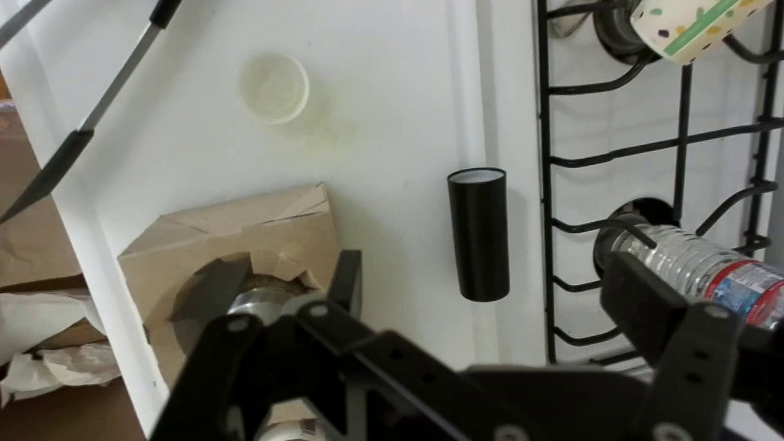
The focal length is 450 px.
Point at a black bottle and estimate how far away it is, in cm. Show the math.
Location: (480, 236)
Edge pixels: (453, 235), (507, 234)
Span in the image = sqrt((507 - 453)^2 + (235 - 234)^2) = 54 px
Real span ≈ 3.8 cm
Depth = focal length * real span / span in the image = 450 * 3.8 / 54 = 31.7 cm
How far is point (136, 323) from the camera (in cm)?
31.6
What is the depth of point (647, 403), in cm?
7.5
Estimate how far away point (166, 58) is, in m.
0.270
